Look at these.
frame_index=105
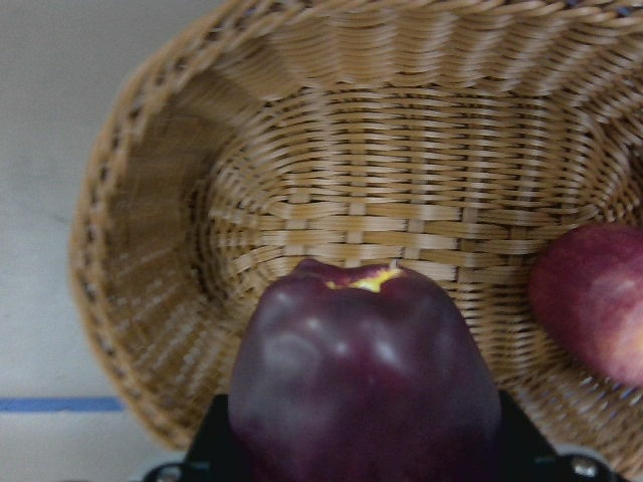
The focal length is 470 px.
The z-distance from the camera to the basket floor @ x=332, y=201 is 25.8 centimeters.
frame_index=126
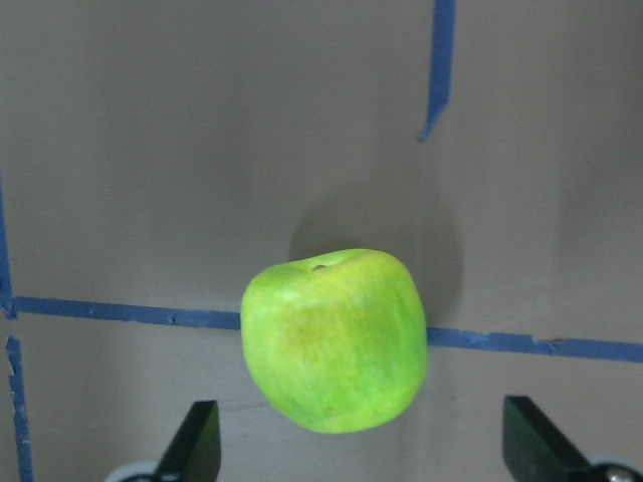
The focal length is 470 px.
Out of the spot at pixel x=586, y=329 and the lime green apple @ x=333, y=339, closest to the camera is the lime green apple @ x=333, y=339.
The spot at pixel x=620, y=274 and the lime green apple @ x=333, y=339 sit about 14.5 centimeters from each other.
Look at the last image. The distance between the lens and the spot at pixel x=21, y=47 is 24.9 centimeters.
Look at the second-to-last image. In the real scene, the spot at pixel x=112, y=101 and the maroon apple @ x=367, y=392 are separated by 21.2 centimeters, point to point.
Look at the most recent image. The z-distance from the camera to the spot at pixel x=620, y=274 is 22.3 centimeters.
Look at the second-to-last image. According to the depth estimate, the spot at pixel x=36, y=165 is 25.5 centimeters from the camera.
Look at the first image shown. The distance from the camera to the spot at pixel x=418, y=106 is 25.5 centimeters.
